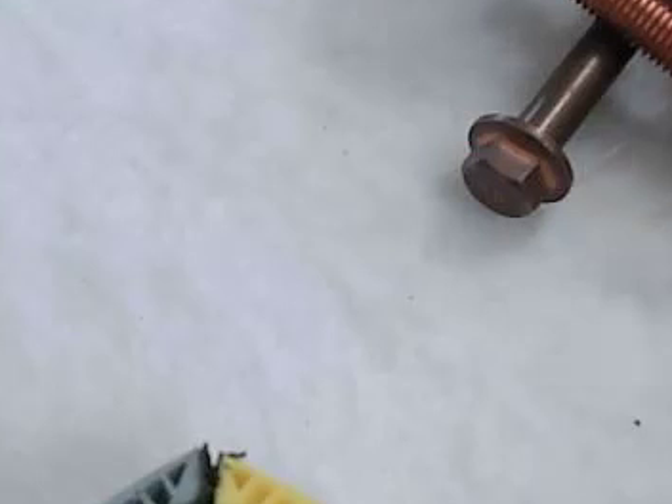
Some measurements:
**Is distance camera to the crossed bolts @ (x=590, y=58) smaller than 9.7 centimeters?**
Nope

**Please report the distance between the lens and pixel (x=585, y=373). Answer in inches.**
Roughly 6.0 inches.

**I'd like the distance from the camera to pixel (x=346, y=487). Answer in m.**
It's 0.150 meters away.

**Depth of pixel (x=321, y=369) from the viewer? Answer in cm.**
Approximately 15.9 centimeters.

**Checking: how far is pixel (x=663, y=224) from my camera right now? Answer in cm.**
Looks like 16.2 centimeters.

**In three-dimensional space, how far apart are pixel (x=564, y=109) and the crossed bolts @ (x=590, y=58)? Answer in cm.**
It comes to 1.3 centimeters.

